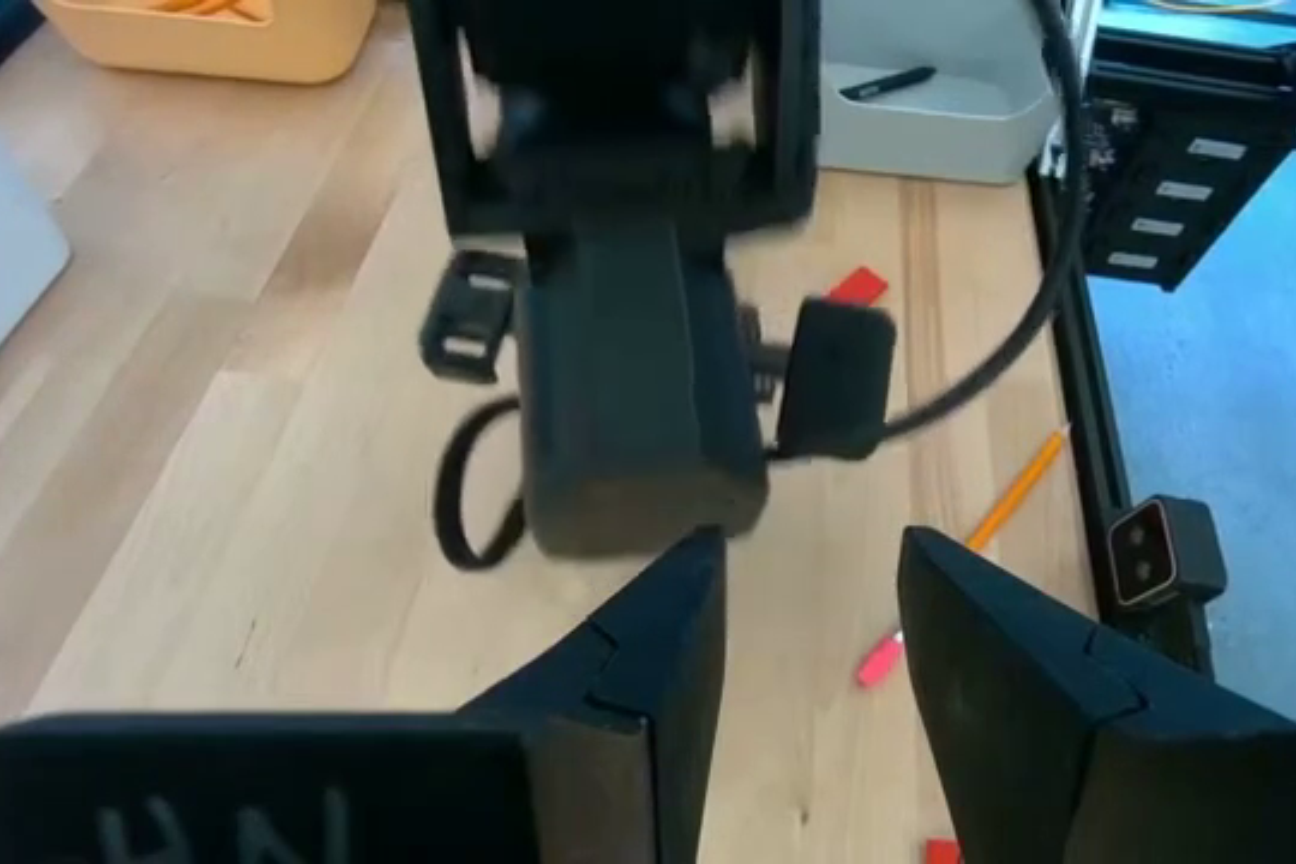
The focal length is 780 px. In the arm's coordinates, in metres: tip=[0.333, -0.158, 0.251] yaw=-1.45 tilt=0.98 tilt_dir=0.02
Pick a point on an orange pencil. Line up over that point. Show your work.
Orange pencil: at (882, 668)
Spot straight below the gripper: (682, 847)
Error right in the picture ≈ 0.089 m
Error up in the picture ≈ 0.074 m
Picture right, in the arm's axes = (cos(yaw), sin(yaw)) = (cos(-1.45), sin(-1.45)) = (0.121, -0.993)
Picture up, in the arm's axes = (-sin(yaw), cos(yaw)) = (0.993, 0.121)
Move = error right * picture right + error up * picture up = 0.089 * (0.121, -0.993) + 0.074 * (0.993, 0.121) = (0.084, -0.079) m
Target = tip + move = (0.333, -0.158) + (0.084, -0.079) = (0.417, -0.237) m
Distance to move = sqrt(0.084^2 + (-0.079)^2) = 0.115 m
Already lined up (within 0.02 m)? 0.115 >= 0.02, so no
